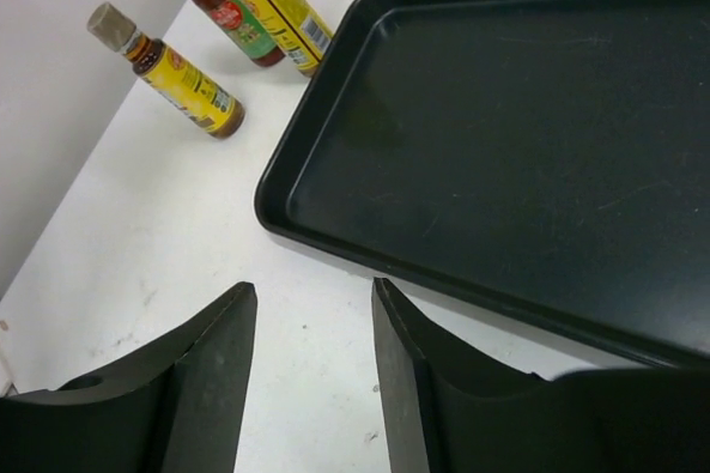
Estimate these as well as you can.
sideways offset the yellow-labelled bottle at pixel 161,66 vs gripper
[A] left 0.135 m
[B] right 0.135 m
[A]
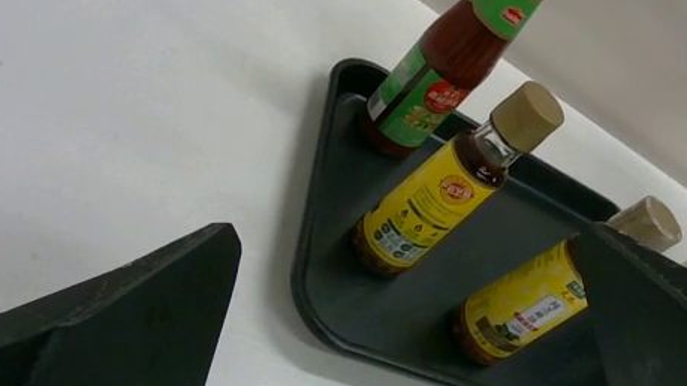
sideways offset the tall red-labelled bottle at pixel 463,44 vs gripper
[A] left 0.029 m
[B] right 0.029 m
[B]
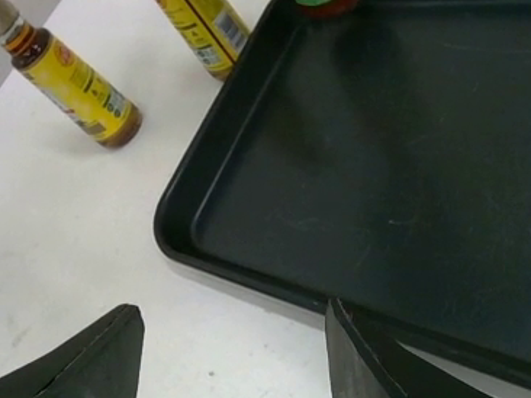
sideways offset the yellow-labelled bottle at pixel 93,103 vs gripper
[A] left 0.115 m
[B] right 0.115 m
[A]
